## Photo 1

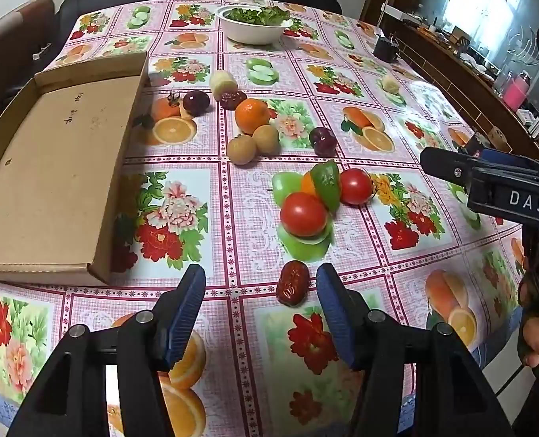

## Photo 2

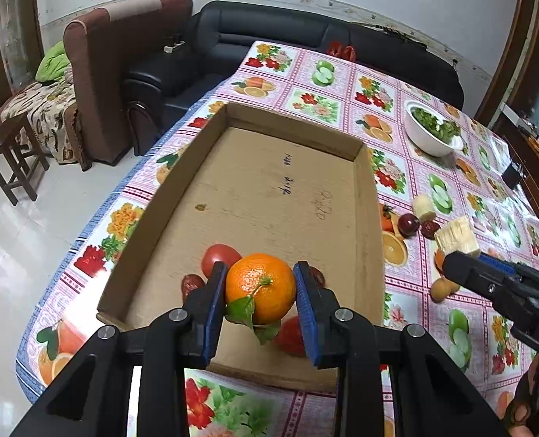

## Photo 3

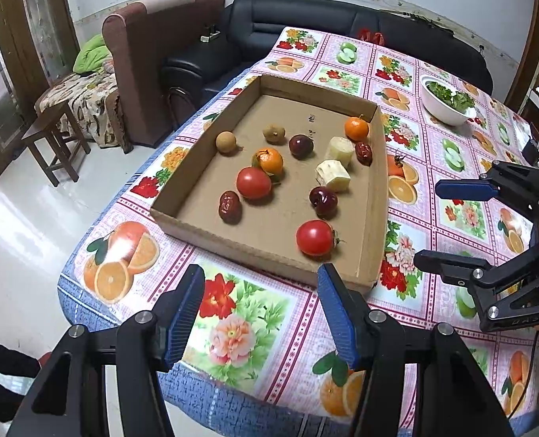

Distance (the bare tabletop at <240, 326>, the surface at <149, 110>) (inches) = 56.2
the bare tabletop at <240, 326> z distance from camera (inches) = 7.3
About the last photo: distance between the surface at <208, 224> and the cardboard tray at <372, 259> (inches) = 6.3
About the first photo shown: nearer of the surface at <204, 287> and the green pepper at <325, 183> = surface at <204, 287>
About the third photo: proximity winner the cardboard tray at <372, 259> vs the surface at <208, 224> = cardboard tray at <372, 259>
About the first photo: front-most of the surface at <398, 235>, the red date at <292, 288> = red date at <292, 288>
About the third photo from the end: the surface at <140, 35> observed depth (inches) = 13.1
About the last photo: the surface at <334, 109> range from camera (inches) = 14.3
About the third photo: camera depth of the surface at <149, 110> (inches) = 47.7
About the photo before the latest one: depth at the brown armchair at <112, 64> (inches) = 33.8
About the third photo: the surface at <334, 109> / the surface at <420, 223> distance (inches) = 8.9
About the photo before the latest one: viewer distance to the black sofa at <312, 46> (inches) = 45.7
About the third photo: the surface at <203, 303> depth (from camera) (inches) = 7.6
